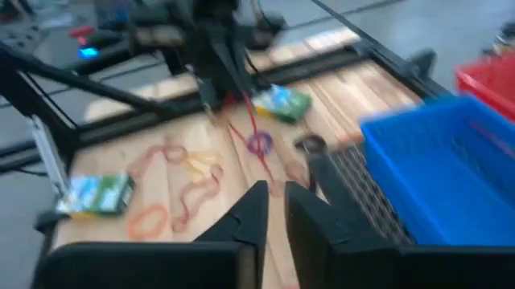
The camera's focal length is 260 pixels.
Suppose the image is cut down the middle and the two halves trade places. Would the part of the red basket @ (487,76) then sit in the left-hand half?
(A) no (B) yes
(B) yes
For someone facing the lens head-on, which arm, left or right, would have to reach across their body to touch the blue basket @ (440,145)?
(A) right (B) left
(A) right
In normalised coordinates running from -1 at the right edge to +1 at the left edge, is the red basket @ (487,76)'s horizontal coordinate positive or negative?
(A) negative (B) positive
(A) negative
